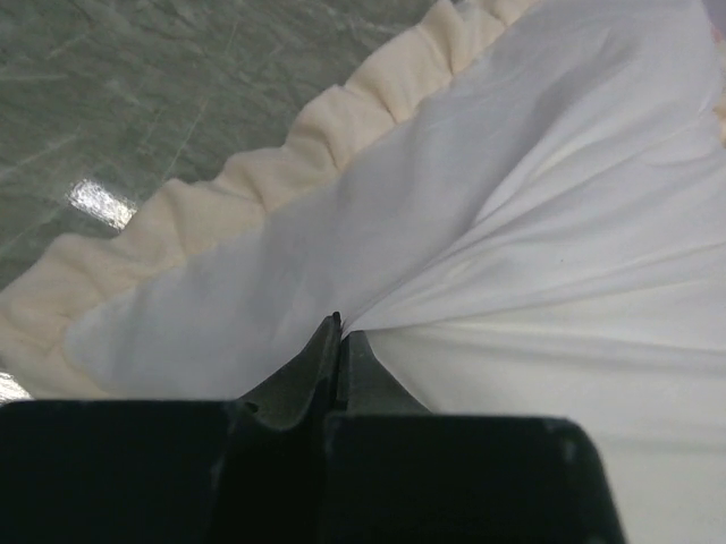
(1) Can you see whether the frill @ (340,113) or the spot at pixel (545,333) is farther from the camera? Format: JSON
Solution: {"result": "frill @ (340,113)"}
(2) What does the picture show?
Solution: A dark gripper is pinching a white cloth with a cream ruffled edge above a shiny grey-green floor.
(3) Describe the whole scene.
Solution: A piece of white fabric with a cream ruffled border fills much of the view, with folds running to the point where a dark gripper pinches it. Behind it is a glossy grey-green floor with pale streaks and bright reflections of light.
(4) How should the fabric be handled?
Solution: Hold it gently but firmly by a gathered fold, and avoid tugging hard on its ruffled edge.
